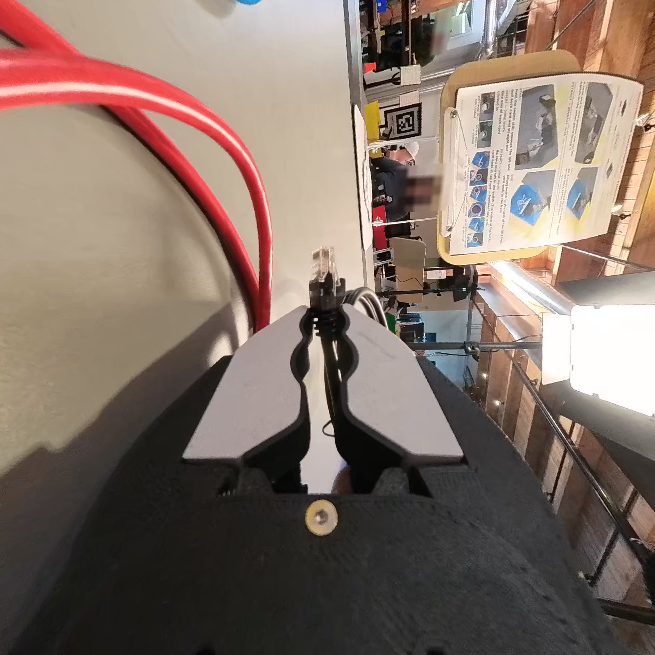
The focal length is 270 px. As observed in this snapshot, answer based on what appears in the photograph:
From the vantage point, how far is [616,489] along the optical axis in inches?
130.00

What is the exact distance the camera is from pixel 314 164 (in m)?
0.239

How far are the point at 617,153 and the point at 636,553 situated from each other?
3.942 m

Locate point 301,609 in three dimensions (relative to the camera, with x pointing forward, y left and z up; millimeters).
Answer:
(40, 4, -41)

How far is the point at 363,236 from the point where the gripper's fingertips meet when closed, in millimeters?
386

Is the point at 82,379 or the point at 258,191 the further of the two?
the point at 258,191

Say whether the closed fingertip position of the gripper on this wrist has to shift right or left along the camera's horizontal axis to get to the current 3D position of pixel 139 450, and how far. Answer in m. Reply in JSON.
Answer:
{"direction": "left", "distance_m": 0.043}

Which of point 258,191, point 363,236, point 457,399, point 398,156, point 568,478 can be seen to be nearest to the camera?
point 457,399

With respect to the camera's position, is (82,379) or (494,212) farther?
(494,212)

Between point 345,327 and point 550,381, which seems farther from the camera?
point 550,381

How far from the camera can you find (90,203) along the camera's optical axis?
0.222ft

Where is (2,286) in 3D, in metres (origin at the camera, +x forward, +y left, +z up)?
(0.053, 0.062, 0.008)

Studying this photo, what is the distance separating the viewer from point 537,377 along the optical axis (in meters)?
4.818

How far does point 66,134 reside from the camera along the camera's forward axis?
0.063m

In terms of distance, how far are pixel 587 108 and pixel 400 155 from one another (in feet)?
9.381

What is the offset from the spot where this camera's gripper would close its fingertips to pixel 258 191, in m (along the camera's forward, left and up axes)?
(-0.046, 0.024, 0.040)

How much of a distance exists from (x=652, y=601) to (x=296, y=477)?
1.829 m

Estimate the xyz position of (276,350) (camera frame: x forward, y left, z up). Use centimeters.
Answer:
(9.7, 1.8, -0.8)

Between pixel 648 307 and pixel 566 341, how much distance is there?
18.8 cm

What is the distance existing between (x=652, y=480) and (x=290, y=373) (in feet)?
9.525

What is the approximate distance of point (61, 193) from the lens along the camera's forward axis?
6.2 cm

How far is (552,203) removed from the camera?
539 mm

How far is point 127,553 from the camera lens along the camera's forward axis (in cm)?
4.6

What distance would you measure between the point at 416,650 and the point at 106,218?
105 millimetres

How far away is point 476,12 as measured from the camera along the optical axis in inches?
193.37

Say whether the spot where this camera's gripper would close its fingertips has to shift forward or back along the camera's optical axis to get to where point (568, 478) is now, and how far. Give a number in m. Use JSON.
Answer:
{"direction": "forward", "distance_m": 3.865}

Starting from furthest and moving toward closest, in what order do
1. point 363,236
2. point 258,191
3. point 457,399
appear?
point 363,236
point 258,191
point 457,399
